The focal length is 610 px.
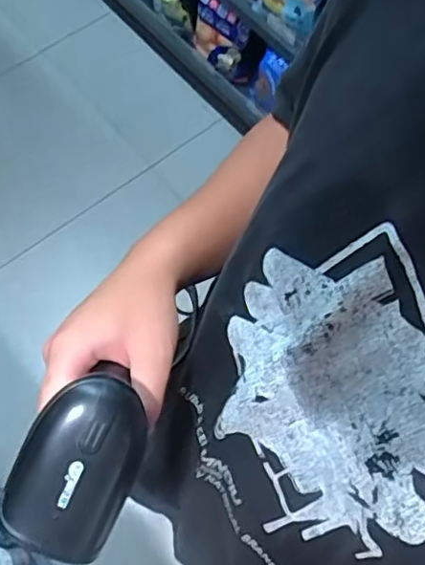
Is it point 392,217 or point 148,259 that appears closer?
point 392,217

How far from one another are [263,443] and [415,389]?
13.2cm

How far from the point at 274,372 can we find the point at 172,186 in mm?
1650

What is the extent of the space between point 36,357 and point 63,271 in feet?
0.888

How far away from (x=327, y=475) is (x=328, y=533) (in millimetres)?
34

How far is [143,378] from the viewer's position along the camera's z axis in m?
0.380

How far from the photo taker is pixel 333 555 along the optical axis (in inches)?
13.32

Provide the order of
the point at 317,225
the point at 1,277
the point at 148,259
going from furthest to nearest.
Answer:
the point at 1,277
the point at 148,259
the point at 317,225

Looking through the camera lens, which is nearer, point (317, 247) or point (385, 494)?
point (385, 494)

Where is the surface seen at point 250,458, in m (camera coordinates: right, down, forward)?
(0.024, 0.113, 0.390)

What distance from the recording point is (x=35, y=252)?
1727 mm

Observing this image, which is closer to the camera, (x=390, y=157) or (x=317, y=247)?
(x=390, y=157)

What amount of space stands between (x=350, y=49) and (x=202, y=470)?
28.3cm

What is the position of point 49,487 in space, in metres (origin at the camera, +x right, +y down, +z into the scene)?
(-0.089, 0.111, 0.324)

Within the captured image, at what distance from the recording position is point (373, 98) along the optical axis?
290mm

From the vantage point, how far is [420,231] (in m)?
0.260

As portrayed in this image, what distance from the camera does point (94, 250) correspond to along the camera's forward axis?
6.063 ft

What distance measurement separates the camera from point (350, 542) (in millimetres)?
321

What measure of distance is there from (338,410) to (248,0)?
1.532m

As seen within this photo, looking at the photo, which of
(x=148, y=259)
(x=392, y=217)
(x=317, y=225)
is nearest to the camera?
(x=392, y=217)

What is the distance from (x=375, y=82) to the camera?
0.291 m

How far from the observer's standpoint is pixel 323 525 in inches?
13.60

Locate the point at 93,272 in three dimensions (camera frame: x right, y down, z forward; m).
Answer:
(-0.371, -0.028, 1.864)
